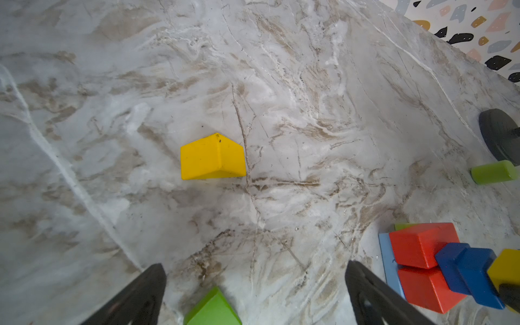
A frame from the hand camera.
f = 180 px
1. If a printer prints this photo starting from its top edge, which of the yellow wedge block seen at 212,157 or the blue block seen at 450,254 gets printed first?
The yellow wedge block.
2. If a robot correctly reported which side of the blue block seen at 450,254 the yellow wedge block seen at 212,157 is on, what did it report, left or right?
Left.
3. In a left-to-right mirrored copy of this picture, which half holds the blue block seen at 450,254: left or right?
Left.
4. Pushing a blind up over this picture from the bottom, which disappears first: the yellow wedge block seen at 212,157 or the blue block seen at 450,254?
The blue block.
